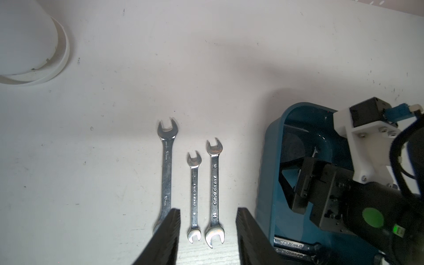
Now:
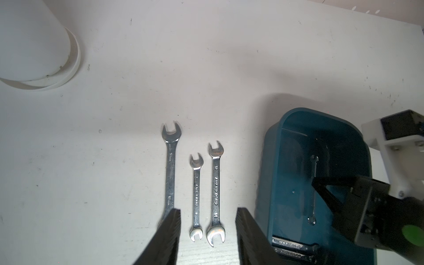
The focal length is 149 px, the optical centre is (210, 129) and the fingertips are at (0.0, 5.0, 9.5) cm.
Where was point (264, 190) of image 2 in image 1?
[264, 188]
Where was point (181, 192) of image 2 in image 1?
[179, 192]
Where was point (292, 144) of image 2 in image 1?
[294, 141]
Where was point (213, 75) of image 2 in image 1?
[211, 69]
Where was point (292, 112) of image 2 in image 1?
[294, 107]
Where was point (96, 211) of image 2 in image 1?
[89, 212]
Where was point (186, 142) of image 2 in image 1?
[183, 139]
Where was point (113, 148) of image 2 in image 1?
[106, 147]
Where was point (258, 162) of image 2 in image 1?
[258, 160]
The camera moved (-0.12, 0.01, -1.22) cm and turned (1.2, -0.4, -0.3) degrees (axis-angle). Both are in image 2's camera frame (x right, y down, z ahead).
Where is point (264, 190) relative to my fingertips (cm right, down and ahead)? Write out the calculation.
Same point in image 1: (264, 188)
Lens distortion: small
With the camera's turn undone = (264, 188) rotated by (-1.2, 0.4, 0.3) degrees = (265, 192)
Shift in y = 192 - 190 = 2 px, too small to triangulate
Depth ≈ 23.5 cm
Right of the camera ≈ 8.6 cm
Down from the camera ≈ 8.9 cm
From the fingertips = (right, down, depth) - fingertips = (8.6, 8.9, 23.5) - (0.0, 5.0, 9.5) = (8.6, 3.9, 14.0) cm
If I closed now, would that point be between the fingertips? no
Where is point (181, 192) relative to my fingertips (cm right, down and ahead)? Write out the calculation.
Same point in image 1: (179, 192)
Lens distortion: small
With the camera's turn undone = (179, 192) rotated by (-1.2, 0.4, 0.3) degrees = (179, 195)
Shift in y = 195 - 192 = 3 px, too small to triangulate
Depth ≈ 24.3 cm
Right of the camera ≈ -4.6 cm
Down from the camera ≈ 9.7 cm
From the fingertips = (right, down, depth) - fingertips = (-4.6, 9.7, 24.3) - (0.0, 5.0, 9.5) = (-4.6, 4.7, 14.8) cm
If I closed now, would that point be between the fingertips? no
